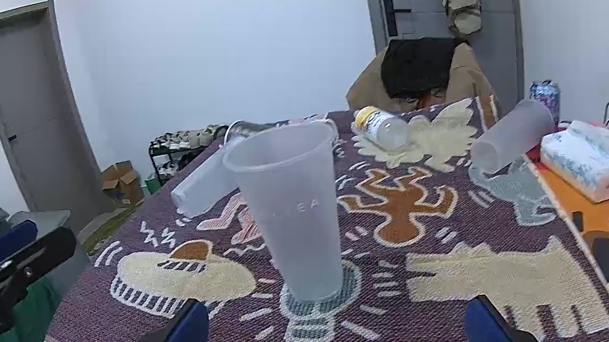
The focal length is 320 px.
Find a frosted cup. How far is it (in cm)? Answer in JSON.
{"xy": [283, 169], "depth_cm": 21.0}
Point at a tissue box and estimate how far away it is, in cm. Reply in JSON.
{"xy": [600, 174], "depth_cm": 32.4}
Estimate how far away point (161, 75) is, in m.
1.968
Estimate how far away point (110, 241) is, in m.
0.419
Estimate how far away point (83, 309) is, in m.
0.315
